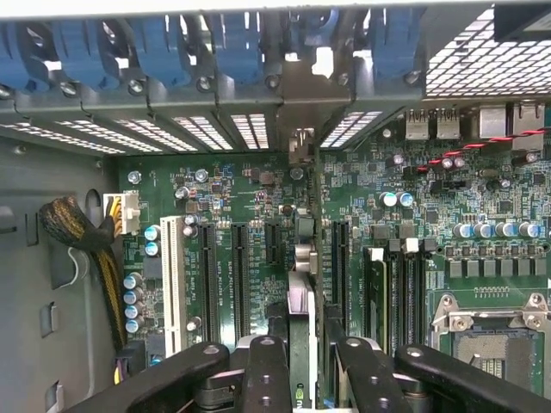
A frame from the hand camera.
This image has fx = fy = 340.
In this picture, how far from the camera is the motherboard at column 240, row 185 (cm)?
20.9 centimetres.
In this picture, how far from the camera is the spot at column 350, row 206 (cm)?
20.9 centimetres.
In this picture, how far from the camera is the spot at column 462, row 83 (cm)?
14.8 centimetres.
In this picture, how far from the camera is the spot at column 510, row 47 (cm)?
11.0 centimetres.
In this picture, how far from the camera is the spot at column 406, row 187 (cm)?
20.9 centimetres.
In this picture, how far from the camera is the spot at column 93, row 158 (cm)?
19.2 centimetres.
